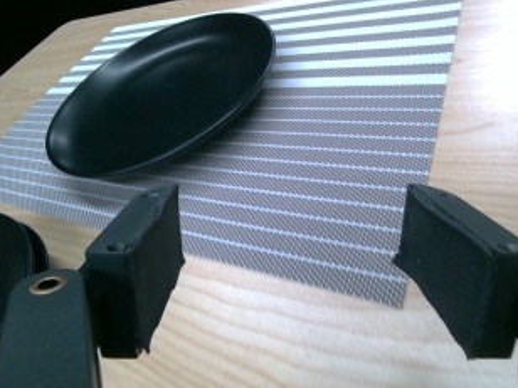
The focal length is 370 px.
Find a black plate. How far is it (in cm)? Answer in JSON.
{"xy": [158, 98], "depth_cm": 33.3}
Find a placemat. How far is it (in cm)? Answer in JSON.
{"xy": [293, 183], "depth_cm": 22.2}
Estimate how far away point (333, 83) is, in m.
0.272
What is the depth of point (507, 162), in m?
0.183
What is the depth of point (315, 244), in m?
0.191
